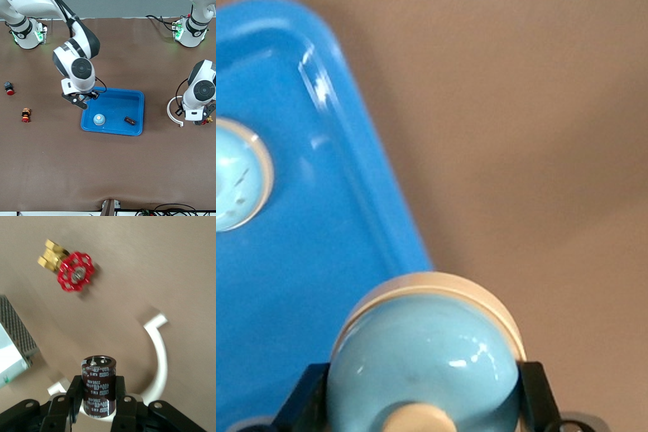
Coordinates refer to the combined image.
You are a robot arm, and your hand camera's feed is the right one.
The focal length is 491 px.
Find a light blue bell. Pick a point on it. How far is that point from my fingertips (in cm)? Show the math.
Where the fingertips would meet: at (423, 383), depth ~ 16.4 cm
Light blue bell: at (426, 384), depth ~ 12.7 cm
Forward = object depth - fingertip depth = 12.7 - 16.4 = -3.7 cm
Right of the fingertips ~ 0.3 cm
Down from the fingertips ~ -1.3 cm
Total distance = sqrt(forward**2 + right**2 + down**2) = sqrt((-3.7)**2 + 0.3**2 + (-1.3)**2) = 3.9 cm
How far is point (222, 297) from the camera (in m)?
0.296
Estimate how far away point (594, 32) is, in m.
0.300
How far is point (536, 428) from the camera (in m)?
0.120
